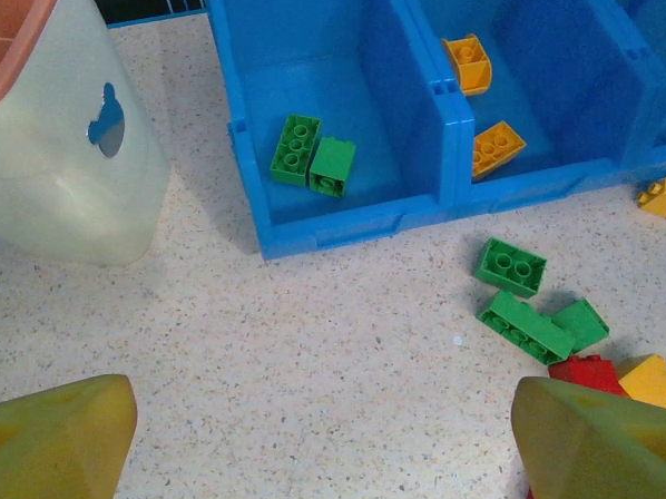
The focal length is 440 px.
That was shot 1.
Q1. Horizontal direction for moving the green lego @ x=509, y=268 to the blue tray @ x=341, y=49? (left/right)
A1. left

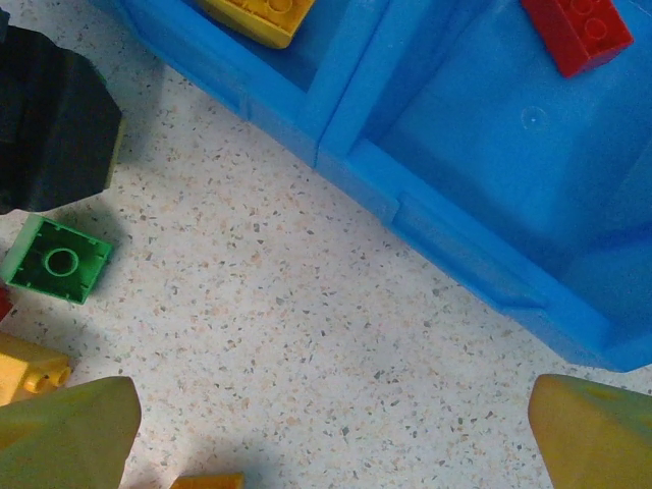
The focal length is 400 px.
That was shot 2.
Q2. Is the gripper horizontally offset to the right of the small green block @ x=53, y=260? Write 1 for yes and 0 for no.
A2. 1

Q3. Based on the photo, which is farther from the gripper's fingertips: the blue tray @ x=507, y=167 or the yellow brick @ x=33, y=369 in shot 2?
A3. the blue tray

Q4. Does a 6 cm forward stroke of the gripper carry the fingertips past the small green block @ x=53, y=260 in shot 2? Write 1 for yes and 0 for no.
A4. 0

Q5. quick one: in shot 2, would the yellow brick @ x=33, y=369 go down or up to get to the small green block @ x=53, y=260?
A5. up

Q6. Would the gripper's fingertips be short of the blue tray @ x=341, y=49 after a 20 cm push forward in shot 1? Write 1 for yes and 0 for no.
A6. 1

